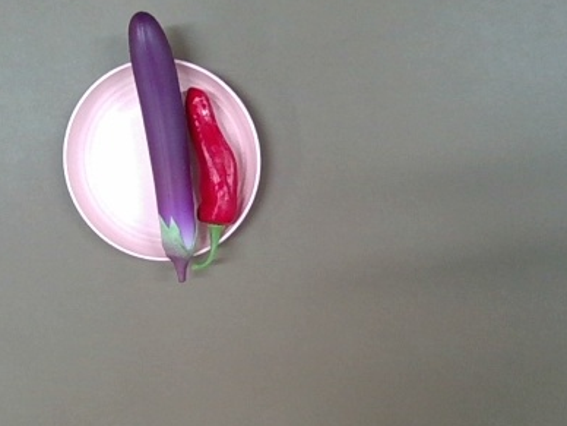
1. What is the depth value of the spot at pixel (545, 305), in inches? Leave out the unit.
24.4
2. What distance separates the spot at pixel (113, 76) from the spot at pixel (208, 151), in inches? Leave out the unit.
4.8
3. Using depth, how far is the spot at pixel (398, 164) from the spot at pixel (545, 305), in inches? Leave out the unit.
8.7
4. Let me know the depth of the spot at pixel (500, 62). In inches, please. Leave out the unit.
23.0
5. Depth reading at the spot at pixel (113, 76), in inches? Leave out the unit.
21.9
